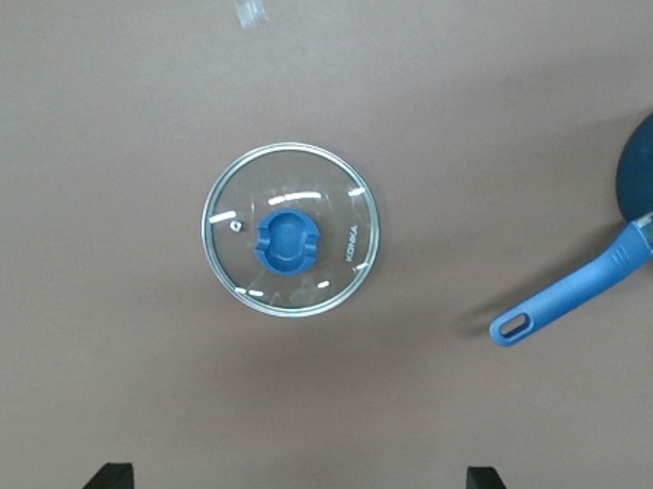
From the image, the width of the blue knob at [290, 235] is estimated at 0.053 m.
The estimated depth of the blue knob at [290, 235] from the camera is 0.507 m.
